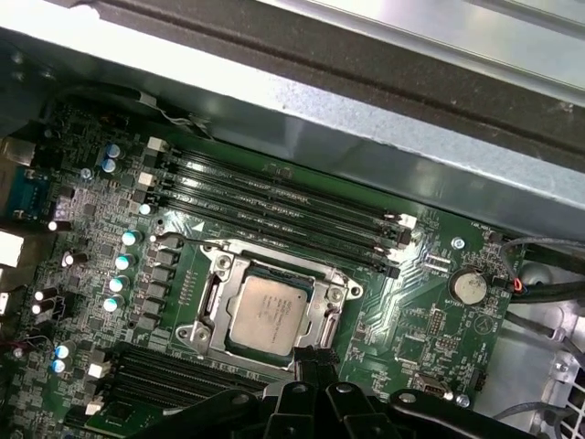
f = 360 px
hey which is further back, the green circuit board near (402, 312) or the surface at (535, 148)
The green circuit board near (402, 312)
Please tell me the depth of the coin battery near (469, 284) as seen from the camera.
22cm
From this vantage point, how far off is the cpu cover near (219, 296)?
22cm
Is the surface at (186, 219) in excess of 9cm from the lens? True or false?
True
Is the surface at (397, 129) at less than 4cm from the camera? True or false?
False
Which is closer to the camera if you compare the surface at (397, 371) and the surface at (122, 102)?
The surface at (122, 102)
